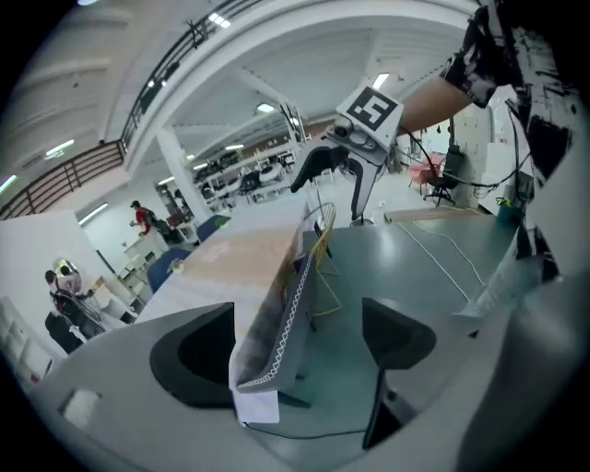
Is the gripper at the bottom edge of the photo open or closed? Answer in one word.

Open

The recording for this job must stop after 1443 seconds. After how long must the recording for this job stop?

The recording must stop after 1443 seconds.

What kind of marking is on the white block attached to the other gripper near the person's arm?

It has a black-and-white square marker pattern, like a fiducial tag.

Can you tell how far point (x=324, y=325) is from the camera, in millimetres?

The camera is 927 millimetres from point (x=324, y=325).

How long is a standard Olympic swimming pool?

A standard Olympic swimming pool is 50 metres long.

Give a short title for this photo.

Wrist view of a busy robotics workshop

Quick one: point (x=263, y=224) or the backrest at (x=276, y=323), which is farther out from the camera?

That would be point (x=263, y=224).

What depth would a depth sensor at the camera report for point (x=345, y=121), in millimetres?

Point (x=345, y=121) sits about 164 millimetres away.

